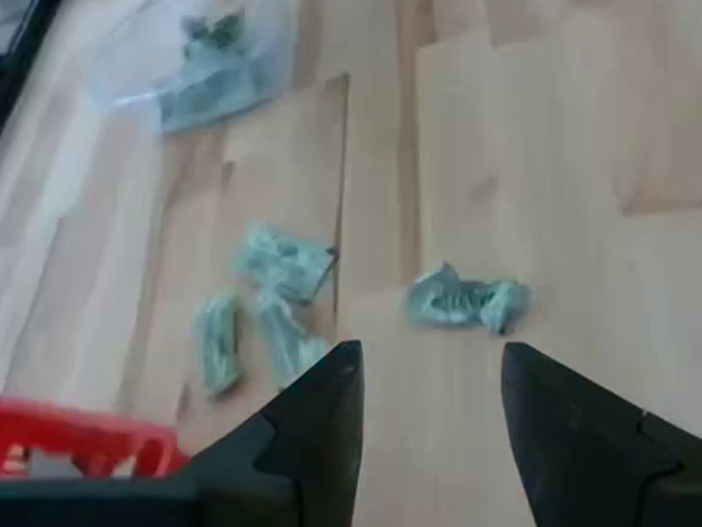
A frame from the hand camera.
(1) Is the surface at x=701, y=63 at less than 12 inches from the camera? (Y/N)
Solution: Y.
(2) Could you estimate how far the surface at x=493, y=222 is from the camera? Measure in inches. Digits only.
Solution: 9.7
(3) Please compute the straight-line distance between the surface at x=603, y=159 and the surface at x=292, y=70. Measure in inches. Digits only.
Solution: 8.5
